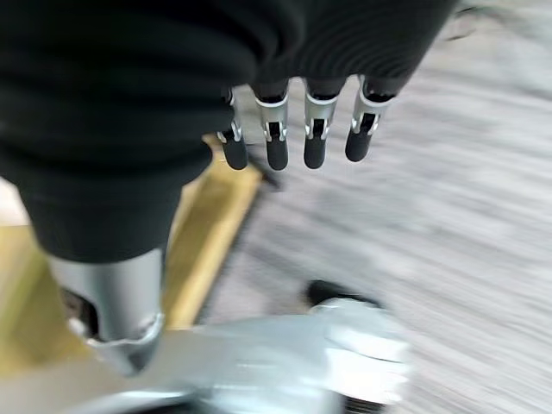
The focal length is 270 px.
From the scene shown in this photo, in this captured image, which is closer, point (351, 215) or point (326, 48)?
point (326, 48)

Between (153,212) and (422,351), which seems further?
(422,351)

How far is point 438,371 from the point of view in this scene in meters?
0.50

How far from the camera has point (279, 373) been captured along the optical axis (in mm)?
145

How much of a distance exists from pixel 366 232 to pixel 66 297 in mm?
597

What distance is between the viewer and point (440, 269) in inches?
21.07

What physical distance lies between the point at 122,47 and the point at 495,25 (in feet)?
2.85

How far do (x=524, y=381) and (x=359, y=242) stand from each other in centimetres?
35.6

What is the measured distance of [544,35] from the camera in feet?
1.81

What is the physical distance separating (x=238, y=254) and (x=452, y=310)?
17.93 inches

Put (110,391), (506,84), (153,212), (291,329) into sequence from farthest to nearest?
(506,84)
(291,329)
(110,391)
(153,212)

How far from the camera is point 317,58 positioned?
0.07m

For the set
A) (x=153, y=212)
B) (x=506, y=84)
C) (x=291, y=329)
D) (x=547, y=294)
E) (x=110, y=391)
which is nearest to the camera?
(x=153, y=212)

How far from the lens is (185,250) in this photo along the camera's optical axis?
606 mm

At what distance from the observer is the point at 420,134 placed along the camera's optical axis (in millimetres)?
600

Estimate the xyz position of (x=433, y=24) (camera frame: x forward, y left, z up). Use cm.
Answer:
(6.1, -3.8, 4.4)

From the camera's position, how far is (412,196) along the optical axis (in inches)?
22.79

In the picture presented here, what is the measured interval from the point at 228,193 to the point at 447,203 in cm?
45.3

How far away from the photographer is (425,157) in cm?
58.7

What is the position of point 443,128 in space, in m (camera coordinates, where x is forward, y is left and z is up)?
(0.587, -0.388, 0.198)

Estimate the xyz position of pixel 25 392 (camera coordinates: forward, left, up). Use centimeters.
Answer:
(12.8, 11.1, -8.1)

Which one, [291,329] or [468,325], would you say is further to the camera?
[468,325]

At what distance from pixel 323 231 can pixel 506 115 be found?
0.44 meters
